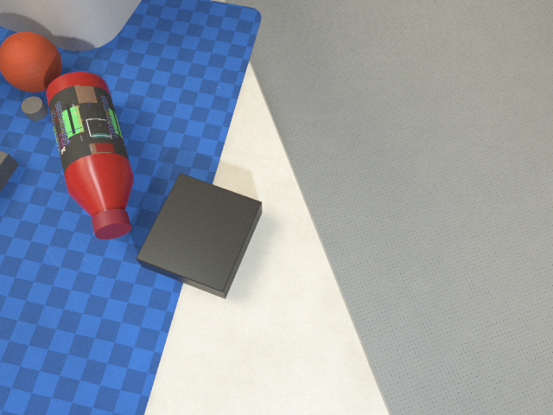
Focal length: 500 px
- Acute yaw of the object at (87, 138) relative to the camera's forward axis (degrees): 21 deg
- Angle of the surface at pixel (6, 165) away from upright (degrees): 1 deg
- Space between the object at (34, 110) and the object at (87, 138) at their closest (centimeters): 1.6 centimeters
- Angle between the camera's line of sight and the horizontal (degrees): 67 deg
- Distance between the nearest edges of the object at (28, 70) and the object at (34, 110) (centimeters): 0.4 centimeters
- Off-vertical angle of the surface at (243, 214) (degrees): 90 deg
